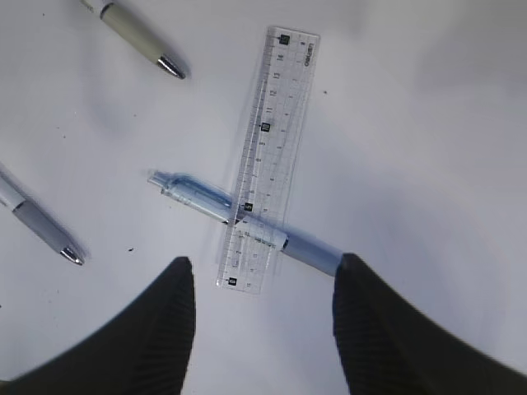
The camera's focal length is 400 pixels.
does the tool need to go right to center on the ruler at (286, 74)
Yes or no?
Yes
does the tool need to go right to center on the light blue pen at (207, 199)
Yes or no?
No
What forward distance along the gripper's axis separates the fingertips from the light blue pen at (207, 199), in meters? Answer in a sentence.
Counting only the direction the gripper points, the light blue pen at (207, 199) is ahead of the jaw tips by 0.126 meters.
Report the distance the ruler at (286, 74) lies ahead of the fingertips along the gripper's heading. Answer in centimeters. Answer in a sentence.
For the fingertips to be even with the ruler at (286, 74), the arm must advance 13.6 centimeters.
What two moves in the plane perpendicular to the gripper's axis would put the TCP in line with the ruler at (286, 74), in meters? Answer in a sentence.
Aligning the claw with the ruler at (286, 74) in the tool frame takes 0.017 meters to the right and 0.033 meters up.
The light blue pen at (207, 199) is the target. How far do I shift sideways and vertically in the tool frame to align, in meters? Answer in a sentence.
The alignment correction needed for the light blue pen at (207, 199) in the gripper's own frame is 0.031 meters to the left and 0.041 meters down.
